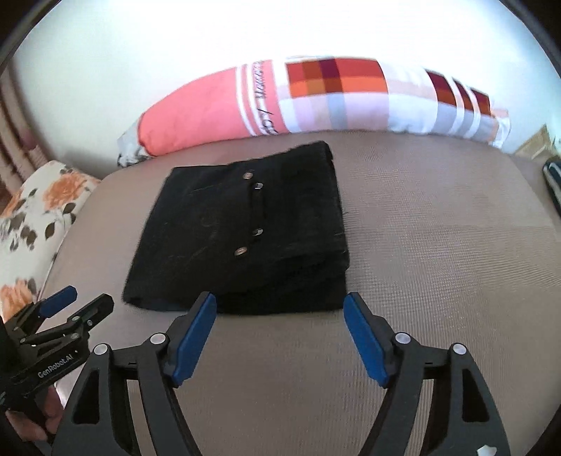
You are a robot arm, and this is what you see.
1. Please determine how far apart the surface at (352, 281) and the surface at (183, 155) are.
about 43.2 centimeters
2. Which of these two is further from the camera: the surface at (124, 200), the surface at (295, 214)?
the surface at (124, 200)
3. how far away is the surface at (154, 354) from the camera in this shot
about 6.2 centimeters
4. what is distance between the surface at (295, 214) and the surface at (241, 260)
about 6.6 centimeters
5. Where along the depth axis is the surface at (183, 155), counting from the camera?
about 42.9 centimeters
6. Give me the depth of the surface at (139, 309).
about 22.1 centimeters
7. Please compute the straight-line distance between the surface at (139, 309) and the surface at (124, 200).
about 28.9 centimeters
